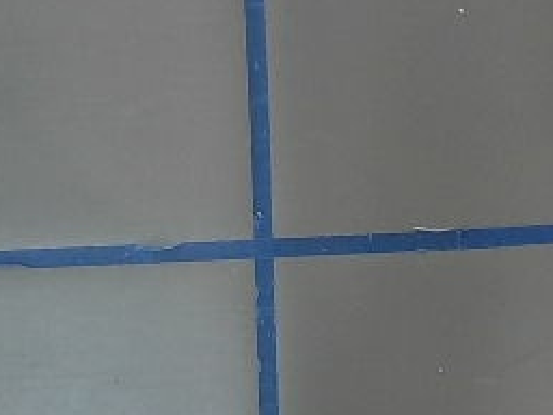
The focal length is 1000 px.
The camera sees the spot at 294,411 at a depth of 50.7 centimetres.
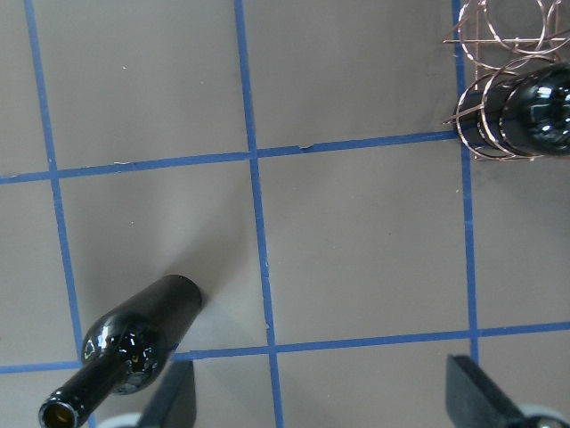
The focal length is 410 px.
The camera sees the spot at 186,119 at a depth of 47.7 centimetres.
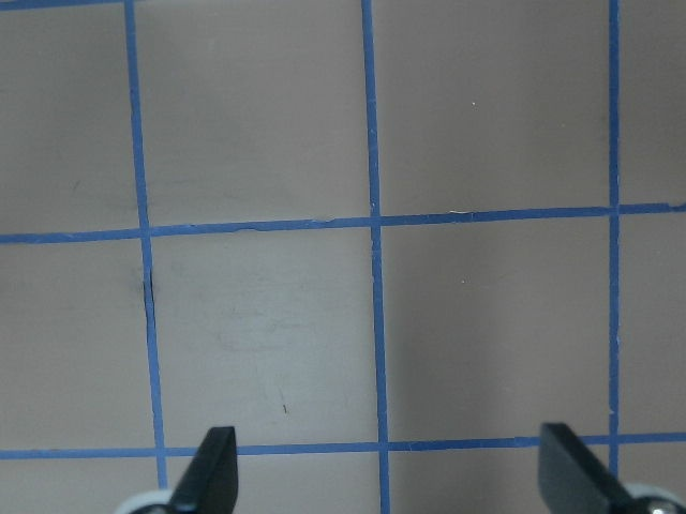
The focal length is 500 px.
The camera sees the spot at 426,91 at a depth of 49.6 centimetres.
